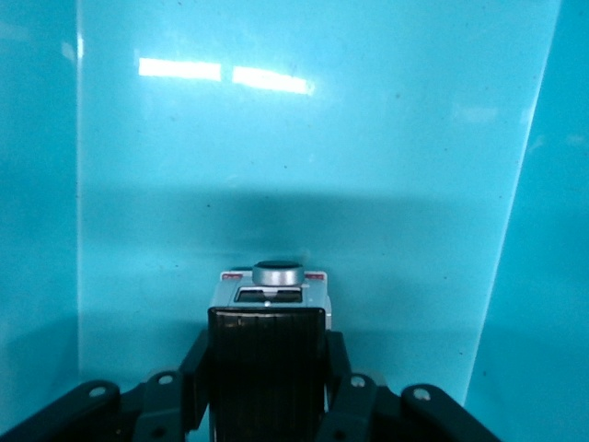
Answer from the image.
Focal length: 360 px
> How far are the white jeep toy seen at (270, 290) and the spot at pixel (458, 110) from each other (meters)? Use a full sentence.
The direct distance between the white jeep toy seen at (270, 290) and the spot at pixel (458, 110) works out to 0.128 m.
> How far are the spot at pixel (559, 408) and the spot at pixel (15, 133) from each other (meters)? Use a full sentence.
The direct distance between the spot at pixel (559, 408) and the spot at pixel (15, 133) works out to 0.237 m.
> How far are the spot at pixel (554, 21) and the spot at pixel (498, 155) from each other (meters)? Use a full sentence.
The direct distance between the spot at pixel (554, 21) and the spot at pixel (498, 155) works out to 0.067 m.
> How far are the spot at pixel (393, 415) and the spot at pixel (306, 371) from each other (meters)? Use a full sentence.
The direct distance between the spot at pixel (393, 415) and the spot at pixel (306, 371) works out to 0.034 m.
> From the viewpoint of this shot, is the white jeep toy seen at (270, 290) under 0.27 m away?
Yes
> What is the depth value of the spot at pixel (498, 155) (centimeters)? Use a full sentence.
Seen from the camera, the spot at pixel (498, 155) lies at a depth of 18.2 cm.
